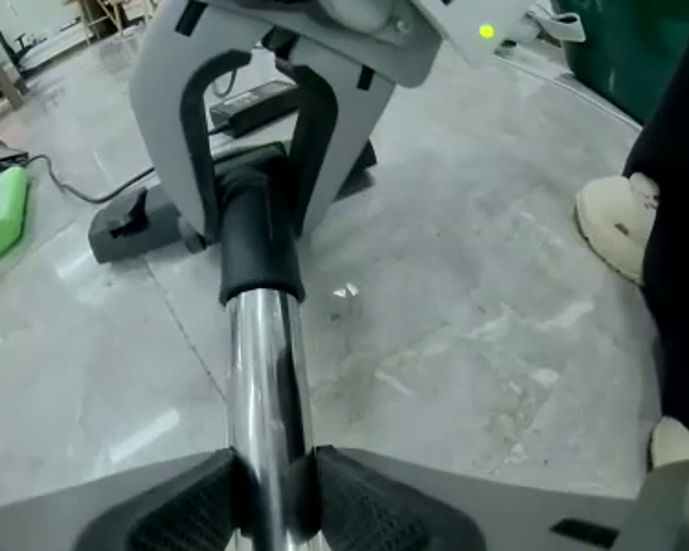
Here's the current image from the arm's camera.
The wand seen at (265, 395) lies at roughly 10.0 cm from the camera.
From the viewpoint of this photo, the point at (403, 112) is 36.2 cm away.
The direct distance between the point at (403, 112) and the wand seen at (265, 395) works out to 38.9 cm.
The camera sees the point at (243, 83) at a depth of 43.2 cm.
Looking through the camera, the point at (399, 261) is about 21.4 cm away.
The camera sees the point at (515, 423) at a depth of 15.4 cm.
